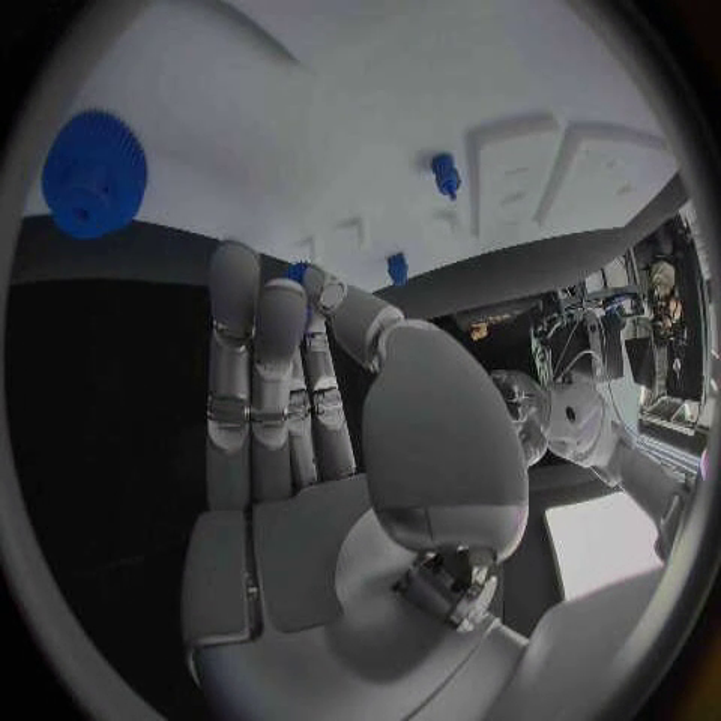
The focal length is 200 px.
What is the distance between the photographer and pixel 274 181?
0.287 feet

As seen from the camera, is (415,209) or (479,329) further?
(479,329)

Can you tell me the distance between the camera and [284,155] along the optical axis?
0.246 feet

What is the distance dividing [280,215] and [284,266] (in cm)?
6.8

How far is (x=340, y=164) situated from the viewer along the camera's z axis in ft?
0.29

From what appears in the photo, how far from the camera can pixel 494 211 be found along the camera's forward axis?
11.8cm

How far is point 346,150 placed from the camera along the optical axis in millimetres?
80

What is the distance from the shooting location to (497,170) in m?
0.08

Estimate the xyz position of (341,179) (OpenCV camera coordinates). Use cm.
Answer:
(-0.7, -8.2, 9.7)

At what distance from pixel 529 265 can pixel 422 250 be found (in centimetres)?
23.4

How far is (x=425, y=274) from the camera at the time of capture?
0.895 ft

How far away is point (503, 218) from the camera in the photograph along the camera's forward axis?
5.00 inches

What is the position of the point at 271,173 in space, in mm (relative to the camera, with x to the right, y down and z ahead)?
(-43, -78, 83)

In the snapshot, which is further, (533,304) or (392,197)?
(533,304)

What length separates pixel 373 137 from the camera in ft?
0.24

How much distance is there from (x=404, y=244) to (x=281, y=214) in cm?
11.5

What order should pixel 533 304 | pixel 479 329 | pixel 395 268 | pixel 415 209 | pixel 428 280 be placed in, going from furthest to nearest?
pixel 479 329 > pixel 533 304 > pixel 428 280 > pixel 395 268 > pixel 415 209

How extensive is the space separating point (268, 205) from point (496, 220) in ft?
0.57

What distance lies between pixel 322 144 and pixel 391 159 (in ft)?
0.12

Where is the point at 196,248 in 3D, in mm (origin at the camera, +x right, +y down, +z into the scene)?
(-125, -71, 122)

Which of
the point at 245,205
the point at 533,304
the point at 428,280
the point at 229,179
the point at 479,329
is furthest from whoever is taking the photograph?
the point at 479,329

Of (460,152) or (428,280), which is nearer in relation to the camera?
(460,152)

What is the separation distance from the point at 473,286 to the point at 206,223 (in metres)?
0.42
